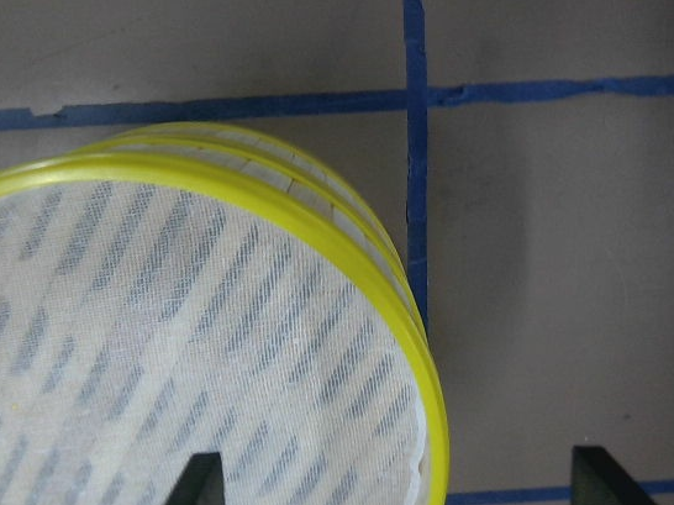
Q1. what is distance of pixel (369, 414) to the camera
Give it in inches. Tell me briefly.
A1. Somewhere near 8.8 inches.

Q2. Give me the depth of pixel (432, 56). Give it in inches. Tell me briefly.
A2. Pixel (432, 56) sits about 10.9 inches away.

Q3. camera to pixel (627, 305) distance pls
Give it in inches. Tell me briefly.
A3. About 12.4 inches from the camera.

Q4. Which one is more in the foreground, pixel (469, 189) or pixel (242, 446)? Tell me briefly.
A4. That would be pixel (242, 446).

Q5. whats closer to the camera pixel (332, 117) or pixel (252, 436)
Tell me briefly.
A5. Pixel (252, 436).

